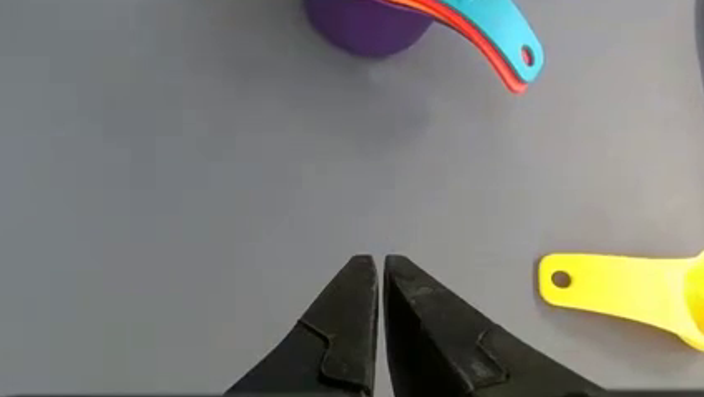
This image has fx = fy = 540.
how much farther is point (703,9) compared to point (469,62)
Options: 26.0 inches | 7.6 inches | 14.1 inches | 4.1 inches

4.1 inches

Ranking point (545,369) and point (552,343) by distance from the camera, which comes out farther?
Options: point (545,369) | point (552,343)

point (552,343)

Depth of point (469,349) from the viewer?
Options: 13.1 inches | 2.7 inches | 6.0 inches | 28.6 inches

2.7 inches

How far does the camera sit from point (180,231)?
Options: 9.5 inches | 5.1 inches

9.5 inches

